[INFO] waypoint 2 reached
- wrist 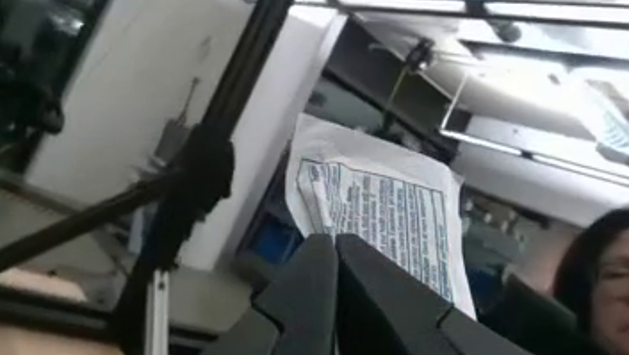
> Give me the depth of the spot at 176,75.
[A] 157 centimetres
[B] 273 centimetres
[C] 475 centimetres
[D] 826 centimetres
C
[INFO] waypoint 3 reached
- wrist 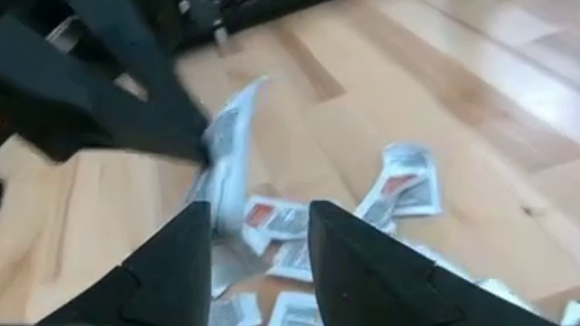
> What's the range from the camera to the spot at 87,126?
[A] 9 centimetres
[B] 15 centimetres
B
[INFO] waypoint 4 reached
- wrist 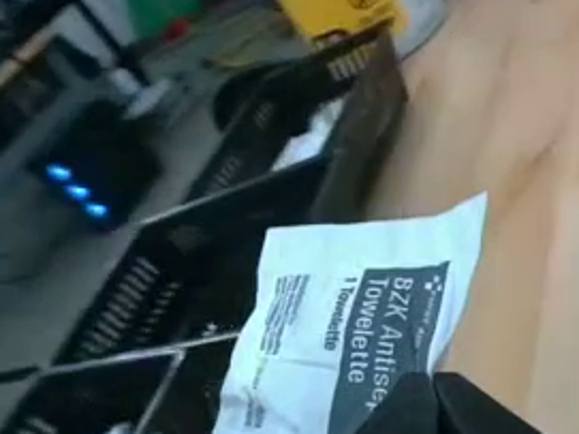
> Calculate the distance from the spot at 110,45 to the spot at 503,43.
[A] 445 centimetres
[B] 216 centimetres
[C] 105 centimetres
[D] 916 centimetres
A
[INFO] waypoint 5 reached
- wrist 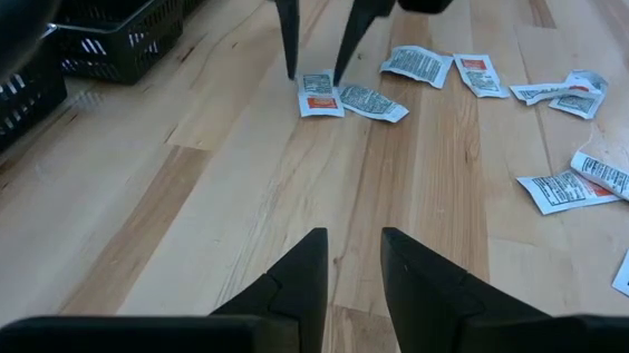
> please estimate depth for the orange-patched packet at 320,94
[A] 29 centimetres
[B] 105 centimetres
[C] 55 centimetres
A
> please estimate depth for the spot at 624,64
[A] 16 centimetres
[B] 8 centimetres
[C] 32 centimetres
C
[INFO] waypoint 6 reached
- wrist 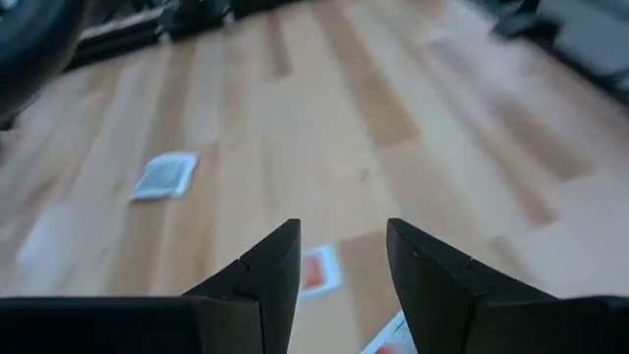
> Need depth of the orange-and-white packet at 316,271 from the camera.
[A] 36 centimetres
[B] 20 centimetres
B
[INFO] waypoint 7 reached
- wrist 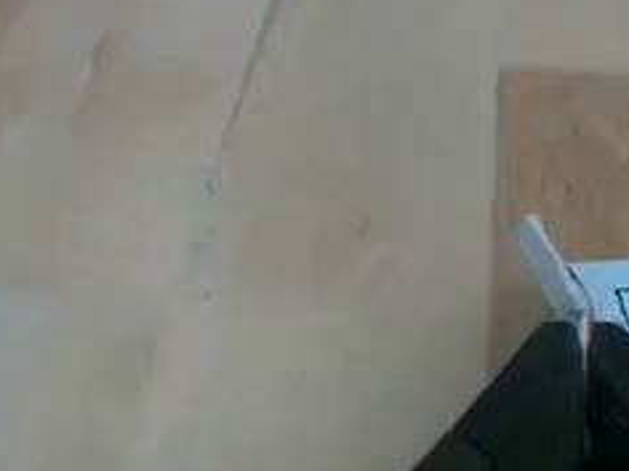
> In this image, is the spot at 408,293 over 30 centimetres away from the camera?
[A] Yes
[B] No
B
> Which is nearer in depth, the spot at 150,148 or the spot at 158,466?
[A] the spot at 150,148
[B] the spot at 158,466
B
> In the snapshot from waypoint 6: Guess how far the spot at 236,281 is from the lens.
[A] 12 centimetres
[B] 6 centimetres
B
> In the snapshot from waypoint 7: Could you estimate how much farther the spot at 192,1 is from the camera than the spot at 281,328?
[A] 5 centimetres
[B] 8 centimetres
A
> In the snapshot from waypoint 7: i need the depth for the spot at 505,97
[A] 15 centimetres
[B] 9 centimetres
A
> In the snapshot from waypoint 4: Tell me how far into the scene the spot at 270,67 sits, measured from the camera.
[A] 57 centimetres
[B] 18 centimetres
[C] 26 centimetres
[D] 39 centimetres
A
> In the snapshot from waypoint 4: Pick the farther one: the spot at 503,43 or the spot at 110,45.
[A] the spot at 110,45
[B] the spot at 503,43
A
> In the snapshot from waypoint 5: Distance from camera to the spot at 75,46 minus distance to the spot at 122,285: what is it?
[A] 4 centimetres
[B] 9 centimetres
B
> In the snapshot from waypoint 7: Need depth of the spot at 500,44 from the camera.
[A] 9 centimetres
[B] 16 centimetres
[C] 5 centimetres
B
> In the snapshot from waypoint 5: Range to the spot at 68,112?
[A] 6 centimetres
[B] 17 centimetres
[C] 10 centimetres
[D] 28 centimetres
D
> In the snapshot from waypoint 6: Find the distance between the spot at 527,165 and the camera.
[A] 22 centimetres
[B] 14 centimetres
A
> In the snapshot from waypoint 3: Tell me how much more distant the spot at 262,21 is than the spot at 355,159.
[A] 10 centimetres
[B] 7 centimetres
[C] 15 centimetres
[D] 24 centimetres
D
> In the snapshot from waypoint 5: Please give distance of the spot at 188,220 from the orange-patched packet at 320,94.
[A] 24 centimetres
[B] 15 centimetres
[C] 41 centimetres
B
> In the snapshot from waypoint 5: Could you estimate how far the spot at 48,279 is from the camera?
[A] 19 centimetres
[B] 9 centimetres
A
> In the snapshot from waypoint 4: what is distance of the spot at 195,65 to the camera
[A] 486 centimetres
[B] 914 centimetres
A
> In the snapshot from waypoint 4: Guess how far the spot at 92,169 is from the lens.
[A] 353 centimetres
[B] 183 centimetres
A
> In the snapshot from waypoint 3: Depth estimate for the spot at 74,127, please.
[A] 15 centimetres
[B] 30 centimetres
A
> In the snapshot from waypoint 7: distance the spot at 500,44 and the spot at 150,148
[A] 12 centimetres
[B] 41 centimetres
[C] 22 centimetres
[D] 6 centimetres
D
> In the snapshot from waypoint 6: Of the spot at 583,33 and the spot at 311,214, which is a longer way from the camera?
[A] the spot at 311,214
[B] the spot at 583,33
B
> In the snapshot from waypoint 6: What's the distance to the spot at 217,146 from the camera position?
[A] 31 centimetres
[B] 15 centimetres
A
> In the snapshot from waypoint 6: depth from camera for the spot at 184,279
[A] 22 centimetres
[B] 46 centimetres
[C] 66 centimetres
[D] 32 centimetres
A
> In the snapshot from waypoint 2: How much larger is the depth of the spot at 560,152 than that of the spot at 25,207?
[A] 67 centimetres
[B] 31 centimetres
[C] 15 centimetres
A
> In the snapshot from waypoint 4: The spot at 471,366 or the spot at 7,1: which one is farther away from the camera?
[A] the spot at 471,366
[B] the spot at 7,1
B
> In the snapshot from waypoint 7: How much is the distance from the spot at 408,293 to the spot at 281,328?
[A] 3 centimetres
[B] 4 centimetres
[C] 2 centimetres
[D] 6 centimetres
C
